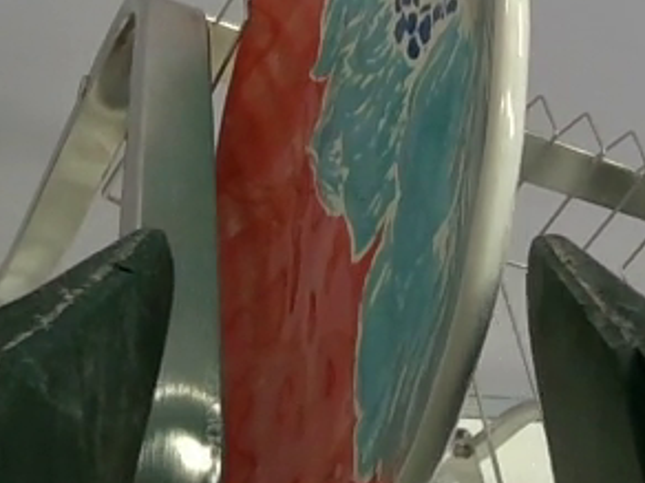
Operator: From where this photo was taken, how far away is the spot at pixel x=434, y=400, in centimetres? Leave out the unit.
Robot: 14.1
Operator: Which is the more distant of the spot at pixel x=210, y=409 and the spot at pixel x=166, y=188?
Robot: spot at pixel x=166, y=188
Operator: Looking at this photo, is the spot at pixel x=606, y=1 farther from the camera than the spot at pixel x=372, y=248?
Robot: yep
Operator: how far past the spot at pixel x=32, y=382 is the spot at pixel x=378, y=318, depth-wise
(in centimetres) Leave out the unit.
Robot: 8.1
